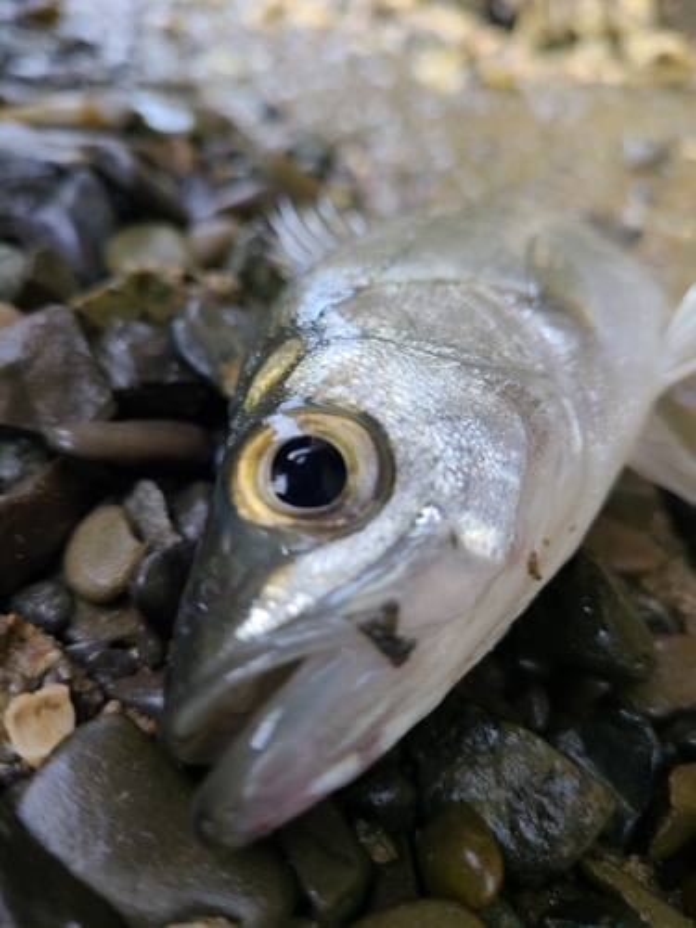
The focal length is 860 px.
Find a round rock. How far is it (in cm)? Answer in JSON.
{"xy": [461, 858], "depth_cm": 10.3}
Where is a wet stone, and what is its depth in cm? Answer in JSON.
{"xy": [511, 789], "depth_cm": 10.8}
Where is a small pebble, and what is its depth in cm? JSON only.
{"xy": [130, 442], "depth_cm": 13.7}
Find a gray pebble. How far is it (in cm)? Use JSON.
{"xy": [43, 605], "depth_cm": 12.5}
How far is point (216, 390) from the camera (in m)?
0.151
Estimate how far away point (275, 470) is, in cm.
10.0
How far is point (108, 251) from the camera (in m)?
0.192
